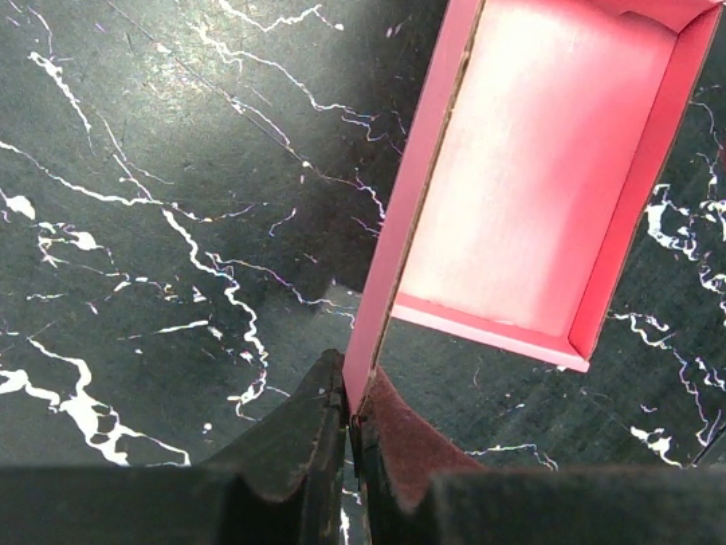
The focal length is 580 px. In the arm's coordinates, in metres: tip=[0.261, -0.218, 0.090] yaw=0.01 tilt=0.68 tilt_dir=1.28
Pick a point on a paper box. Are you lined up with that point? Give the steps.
Paper box: at (572, 44)
Going straight down, the gripper lands at: (305, 295)
Error right in the image ≈ 0.090 m
Error up in the image ≈ 0.089 m
Image right, in the arm's axes = (cos(yaw), sin(yaw)) = (cos(0.01), sin(0.01)) = (1.000, 0.010)
Image up, in the arm's axes = (-sin(yaw), cos(yaw)) = (-0.010, 1.000)
Move = error right × image right + error up × image up = 0.090 × (1.000, 0.010) + 0.089 × (-0.010, 1.000) = (0.089, 0.090) m
New position = tip + move = (0.261, -0.218) + (0.089, 0.090) = (0.350, -0.128) m
Distance to move = √(0.089² + 0.090²) = 0.127 m
Lined up (within 0.02 m)? 0.127 ≥ 0.02, so no
